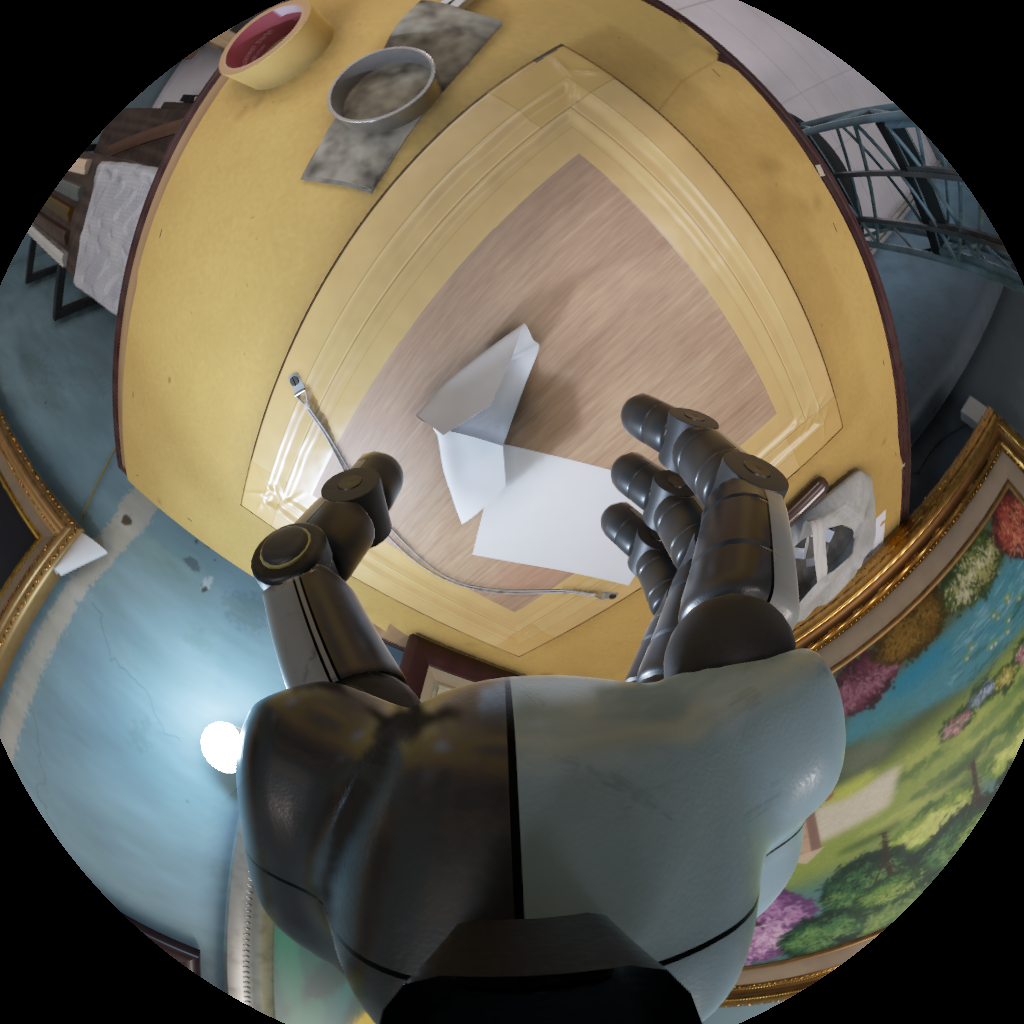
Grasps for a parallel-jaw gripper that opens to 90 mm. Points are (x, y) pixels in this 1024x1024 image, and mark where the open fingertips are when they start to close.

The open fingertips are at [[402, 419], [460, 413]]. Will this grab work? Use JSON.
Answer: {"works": false, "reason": "finger_hits_object"}

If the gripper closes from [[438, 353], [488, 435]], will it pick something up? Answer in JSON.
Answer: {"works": true}

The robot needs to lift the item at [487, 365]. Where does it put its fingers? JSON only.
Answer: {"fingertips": [[461, 361], [499, 407]]}

